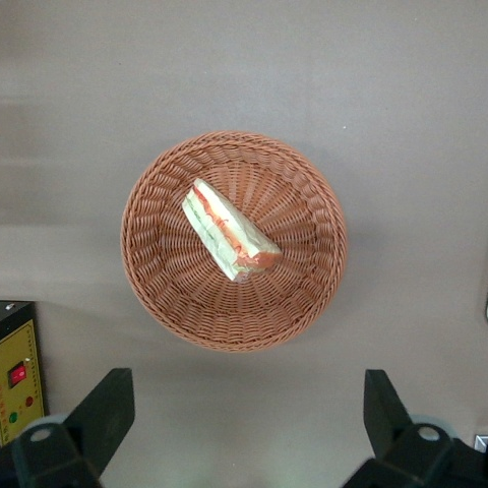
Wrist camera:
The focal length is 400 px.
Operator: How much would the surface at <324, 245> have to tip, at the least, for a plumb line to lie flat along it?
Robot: ~28°
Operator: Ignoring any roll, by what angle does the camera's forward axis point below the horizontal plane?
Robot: ~77°
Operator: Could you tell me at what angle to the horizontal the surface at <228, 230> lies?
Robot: ~42°
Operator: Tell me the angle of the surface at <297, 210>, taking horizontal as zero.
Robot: ~1°
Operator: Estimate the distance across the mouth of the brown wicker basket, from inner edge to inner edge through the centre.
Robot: ~272 millimeters
